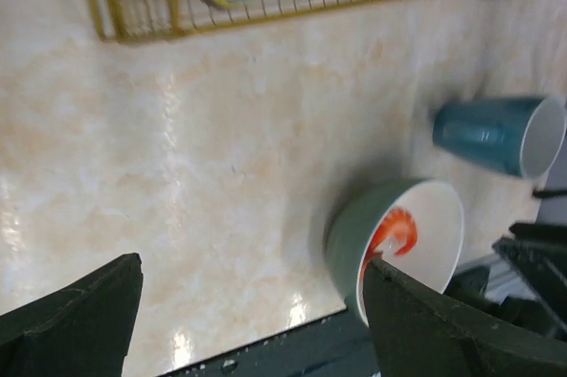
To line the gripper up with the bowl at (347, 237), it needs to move 9 cm right.
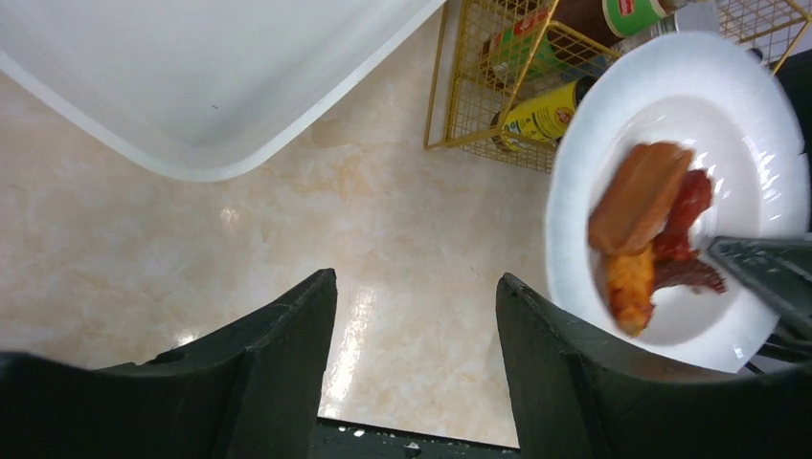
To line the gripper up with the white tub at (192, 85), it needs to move 17 cm left.
